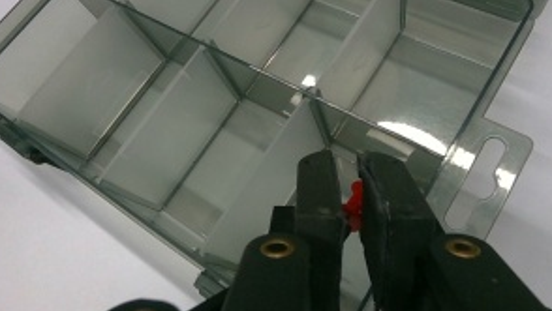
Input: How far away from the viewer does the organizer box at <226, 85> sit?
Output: The organizer box at <226, 85> appears at a camera distance of 18 cm.
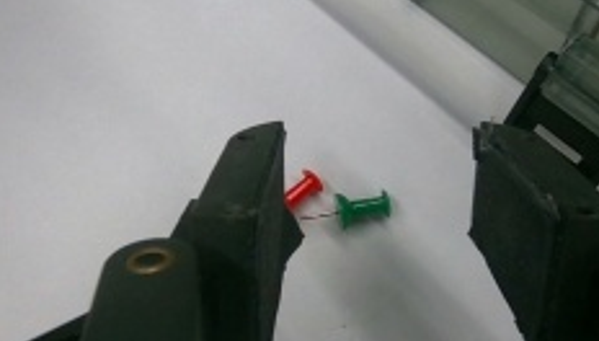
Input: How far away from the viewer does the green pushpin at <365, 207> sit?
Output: The green pushpin at <365, 207> appears at a camera distance of 13 cm.
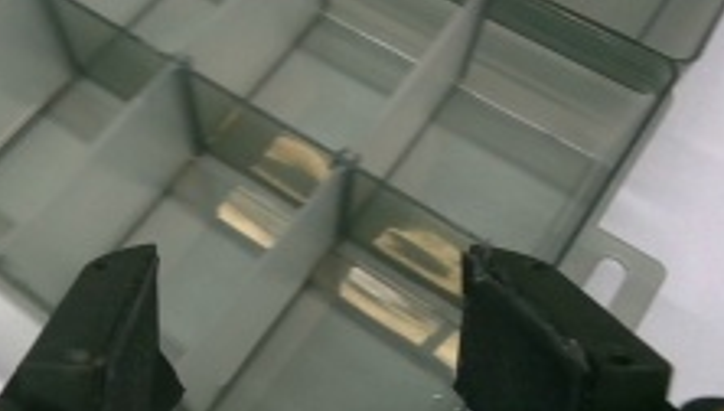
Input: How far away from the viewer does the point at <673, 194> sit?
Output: The point at <673, 194> appears at a camera distance of 21 cm.
